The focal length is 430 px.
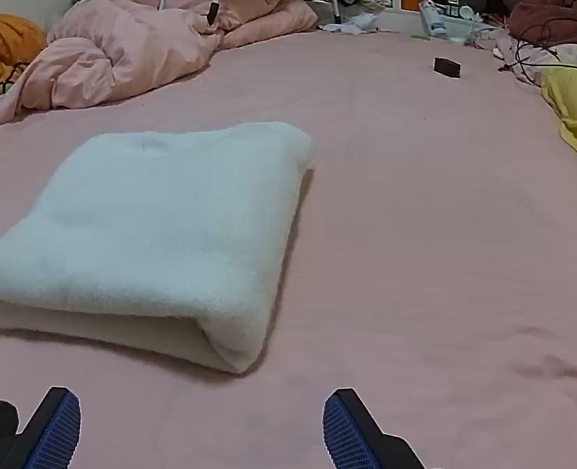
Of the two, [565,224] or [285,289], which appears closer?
[285,289]

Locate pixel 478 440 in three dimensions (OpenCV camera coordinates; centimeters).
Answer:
(12.4, 12.0, 22.7)

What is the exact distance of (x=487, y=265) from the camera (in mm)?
371

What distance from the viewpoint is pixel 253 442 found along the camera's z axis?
0.227m

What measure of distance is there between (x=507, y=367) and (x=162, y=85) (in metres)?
0.809

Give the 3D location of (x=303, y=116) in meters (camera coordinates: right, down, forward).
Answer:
(0.029, -0.186, 0.665)

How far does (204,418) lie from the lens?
0.238 metres

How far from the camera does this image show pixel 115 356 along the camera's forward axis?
27.2 centimetres

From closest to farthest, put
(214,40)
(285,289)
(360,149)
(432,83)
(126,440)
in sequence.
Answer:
(126,440), (285,289), (360,149), (432,83), (214,40)

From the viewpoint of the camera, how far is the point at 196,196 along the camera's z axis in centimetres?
31.4

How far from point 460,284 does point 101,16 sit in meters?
0.947

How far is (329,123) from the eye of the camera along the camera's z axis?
643mm

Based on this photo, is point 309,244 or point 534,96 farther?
point 534,96

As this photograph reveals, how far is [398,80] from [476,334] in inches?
28.09

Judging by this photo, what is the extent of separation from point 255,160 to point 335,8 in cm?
140.2

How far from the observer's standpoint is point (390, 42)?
1.317 m

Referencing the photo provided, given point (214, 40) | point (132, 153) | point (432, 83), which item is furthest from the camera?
point (214, 40)

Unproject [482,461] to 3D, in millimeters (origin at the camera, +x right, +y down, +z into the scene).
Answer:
(124, 128, 214)

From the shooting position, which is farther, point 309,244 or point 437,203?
point 437,203

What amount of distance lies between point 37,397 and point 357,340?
0.226m

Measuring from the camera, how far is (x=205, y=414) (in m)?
0.241

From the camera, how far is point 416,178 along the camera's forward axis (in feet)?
1.648

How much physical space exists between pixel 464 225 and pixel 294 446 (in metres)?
0.296
